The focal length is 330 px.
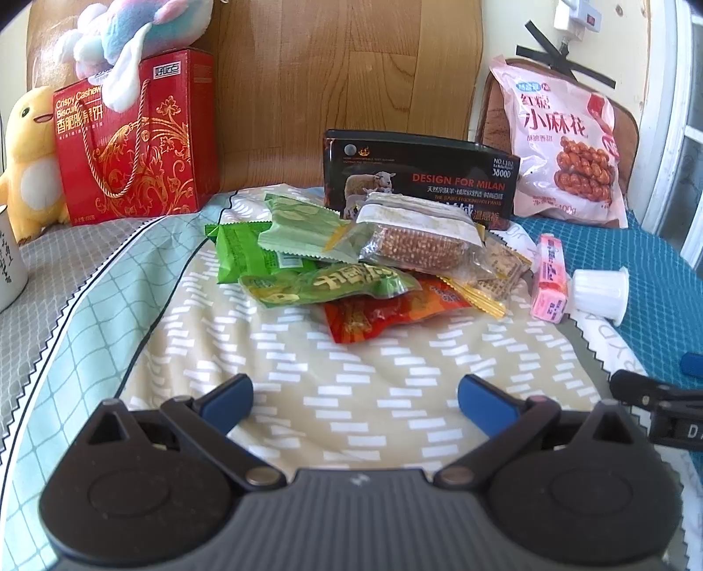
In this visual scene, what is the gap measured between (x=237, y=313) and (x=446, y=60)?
406 mm

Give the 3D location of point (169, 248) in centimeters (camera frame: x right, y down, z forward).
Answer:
(-16.9, -4.8, 25.4)

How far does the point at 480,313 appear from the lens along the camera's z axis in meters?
0.20

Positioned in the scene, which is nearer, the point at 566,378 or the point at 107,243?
the point at 566,378

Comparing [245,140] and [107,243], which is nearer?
[107,243]

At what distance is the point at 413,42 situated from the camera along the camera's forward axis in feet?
1.05

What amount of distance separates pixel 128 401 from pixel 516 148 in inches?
18.12

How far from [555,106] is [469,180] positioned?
205 millimetres

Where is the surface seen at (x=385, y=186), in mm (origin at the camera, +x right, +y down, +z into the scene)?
(24, -110, 297)

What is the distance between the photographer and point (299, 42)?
31.4cm

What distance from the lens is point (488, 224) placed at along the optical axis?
1.065ft

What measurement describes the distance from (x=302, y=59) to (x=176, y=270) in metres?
0.31

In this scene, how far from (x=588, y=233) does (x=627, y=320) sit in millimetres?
171

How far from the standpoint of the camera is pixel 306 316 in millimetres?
190

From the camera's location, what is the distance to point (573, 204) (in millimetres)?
338

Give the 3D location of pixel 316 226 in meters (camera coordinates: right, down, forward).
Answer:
(-0.029, -0.051, 0.217)

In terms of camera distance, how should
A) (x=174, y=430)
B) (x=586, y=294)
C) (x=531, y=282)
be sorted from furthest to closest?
(x=531, y=282) > (x=586, y=294) > (x=174, y=430)

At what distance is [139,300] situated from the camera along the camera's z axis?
0.18 metres

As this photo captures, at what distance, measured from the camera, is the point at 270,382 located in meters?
0.15

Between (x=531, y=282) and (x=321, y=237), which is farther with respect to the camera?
(x=531, y=282)

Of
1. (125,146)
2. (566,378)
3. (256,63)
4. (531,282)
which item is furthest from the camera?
(256,63)

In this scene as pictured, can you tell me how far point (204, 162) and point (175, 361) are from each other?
0.29 meters

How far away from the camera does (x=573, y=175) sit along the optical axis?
1.077 feet
